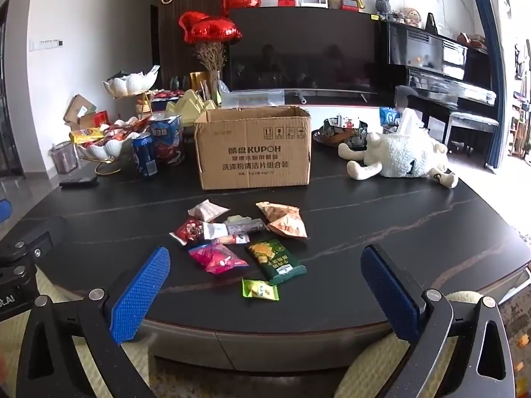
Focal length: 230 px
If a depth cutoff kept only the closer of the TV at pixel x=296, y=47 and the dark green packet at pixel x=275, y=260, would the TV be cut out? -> Yes.
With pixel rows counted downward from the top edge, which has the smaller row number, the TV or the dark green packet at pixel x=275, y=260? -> The TV.
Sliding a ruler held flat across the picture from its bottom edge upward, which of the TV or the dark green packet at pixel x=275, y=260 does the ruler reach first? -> The dark green packet.
